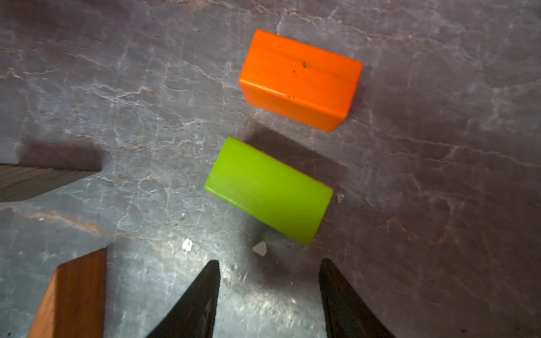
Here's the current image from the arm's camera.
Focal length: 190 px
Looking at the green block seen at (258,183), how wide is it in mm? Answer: 30
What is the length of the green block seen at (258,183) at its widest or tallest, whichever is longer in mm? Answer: 61
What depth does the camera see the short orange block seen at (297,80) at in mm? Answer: 99
